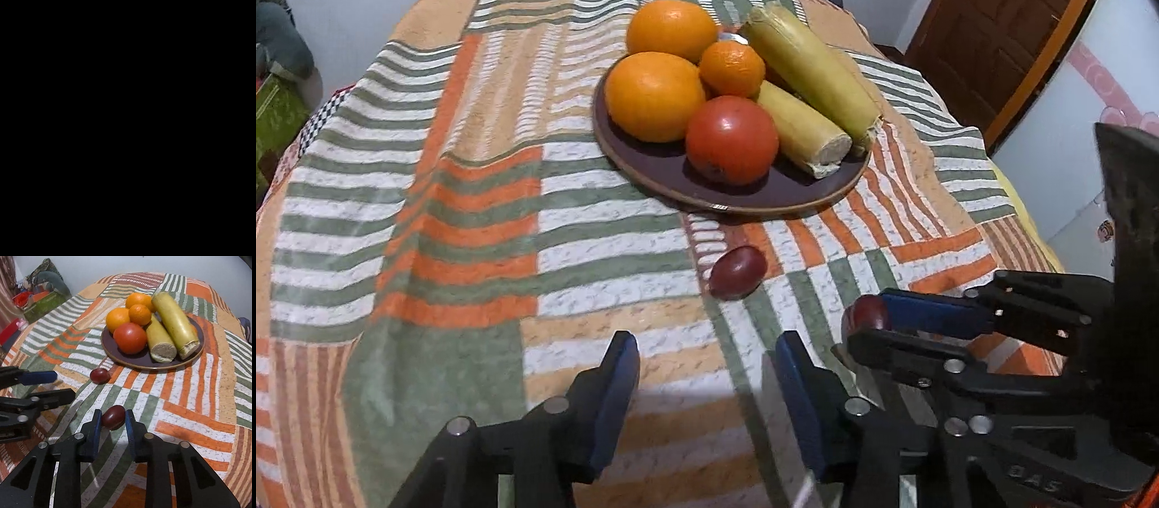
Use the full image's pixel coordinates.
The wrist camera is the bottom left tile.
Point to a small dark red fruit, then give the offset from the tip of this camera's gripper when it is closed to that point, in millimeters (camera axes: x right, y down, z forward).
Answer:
[99,376], offset (-20, -47, 23)

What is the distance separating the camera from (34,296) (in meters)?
0.768

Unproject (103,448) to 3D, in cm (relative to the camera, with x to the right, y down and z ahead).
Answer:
(-2.2, 6.9, 11.0)

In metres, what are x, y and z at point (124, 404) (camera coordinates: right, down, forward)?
(-0.002, 0.025, 0.136)

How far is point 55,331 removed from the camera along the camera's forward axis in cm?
27.8

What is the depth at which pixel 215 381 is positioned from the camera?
5.60 inches

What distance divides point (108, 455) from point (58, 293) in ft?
5.548

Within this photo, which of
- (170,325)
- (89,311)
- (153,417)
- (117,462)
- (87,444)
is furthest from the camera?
(89,311)

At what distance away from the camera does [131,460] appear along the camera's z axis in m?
0.099

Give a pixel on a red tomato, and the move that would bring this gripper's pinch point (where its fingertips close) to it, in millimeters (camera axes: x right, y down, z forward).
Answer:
(130,338), offset (21, -98, 29)

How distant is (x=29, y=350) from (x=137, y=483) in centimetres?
38.5

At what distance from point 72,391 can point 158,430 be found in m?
0.098

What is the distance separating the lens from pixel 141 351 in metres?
0.185

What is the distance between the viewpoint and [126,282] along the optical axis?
13.75 inches

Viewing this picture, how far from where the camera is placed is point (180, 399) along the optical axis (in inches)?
5.10

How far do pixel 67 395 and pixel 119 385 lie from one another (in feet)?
0.213

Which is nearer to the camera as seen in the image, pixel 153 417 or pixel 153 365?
pixel 153 417

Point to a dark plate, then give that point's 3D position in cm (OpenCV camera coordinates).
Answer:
(113, 353), at (-1.8, -4.5, 18.5)

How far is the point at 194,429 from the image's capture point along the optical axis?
107 mm

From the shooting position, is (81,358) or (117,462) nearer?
(117,462)
